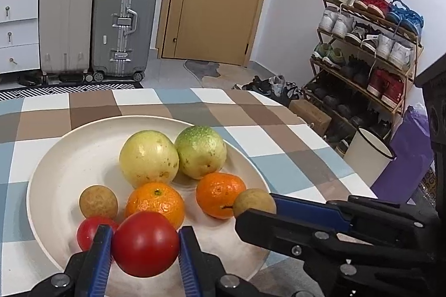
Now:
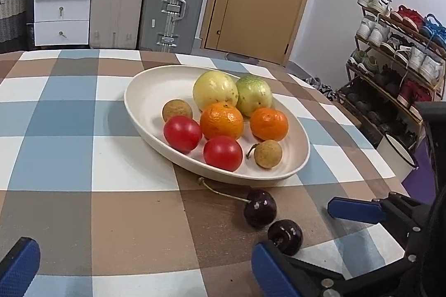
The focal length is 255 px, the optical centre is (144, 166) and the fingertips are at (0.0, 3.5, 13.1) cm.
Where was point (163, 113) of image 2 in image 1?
[80, 206]
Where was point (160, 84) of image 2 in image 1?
[83, 150]
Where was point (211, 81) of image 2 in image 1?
[140, 150]
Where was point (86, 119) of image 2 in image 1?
out of view
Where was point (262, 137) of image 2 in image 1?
[212, 214]
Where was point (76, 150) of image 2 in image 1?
out of view
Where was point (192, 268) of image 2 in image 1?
out of view
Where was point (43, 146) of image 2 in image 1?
out of view
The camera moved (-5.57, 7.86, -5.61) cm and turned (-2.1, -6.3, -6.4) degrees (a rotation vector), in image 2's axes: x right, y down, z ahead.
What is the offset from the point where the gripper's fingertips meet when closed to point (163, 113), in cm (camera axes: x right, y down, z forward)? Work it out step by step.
Same point in image 1: (80, 206)
Lens distortion: small
Corrected for the turn = (80, 206) rotated by (2.1, 6.3, 6.4) degrees = (106, 190)
Parallax in y = 190 - 113 = 77 px
Pixels from centre = 190 - 166 = 24 px
Depth = (focal length · move down - pixels from centre · move ahead) / parallax = (255 · 7.86 - 24 · (-5.61)) / 77 = (2004.3 - (-134.64)) / 77 = 2138.94 / 77 = 27.8 cm
Right of the camera = (x - centre x) · depth / focal length = (163 - 144) · 27.8 / 255 = 2.1 cm
Down from the camera = (y - centre y) · depth / focal length = (113 - 166) · 27.8 / 255 = -5.8 cm
From the fingertips = (right, down, depth) - fingertips = (2.1, -5.8, 27.8) - (0.0, 3.5, 13.1) = (2.1, -9.3, 14.7) cm
Would the fingertips close on that exact spot? no
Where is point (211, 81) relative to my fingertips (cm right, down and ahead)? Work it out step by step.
Same point in image 1: (140, 150)
Lens distortion: too large to triangulate
Estimated depth ≈ 27.9 cm
Right of the camera ≈ 7.9 cm
Down from the camera ≈ -9.9 cm
From the fingertips = (right, down, depth) - fingertips = (7.9, -9.9, 27.9) - (0.0, 3.5, 13.1) = (7.9, -13.4, 14.8) cm
Would the fingertips close on that exact spot? no
